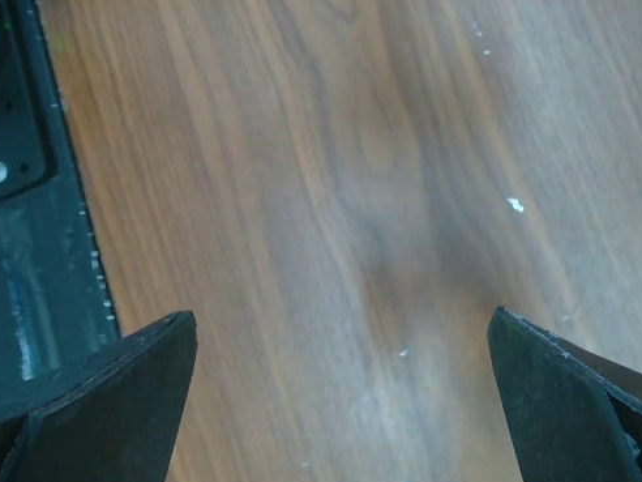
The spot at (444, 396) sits 24.0 centimetres from the camera.
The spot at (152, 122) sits 29.9 centimetres from the camera.
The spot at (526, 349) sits 11.5 centimetres from the camera.
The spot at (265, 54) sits 27.8 centimetres from the camera.
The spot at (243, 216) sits 27.8 centimetres from the camera.
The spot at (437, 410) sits 24.1 centimetres from the camera.
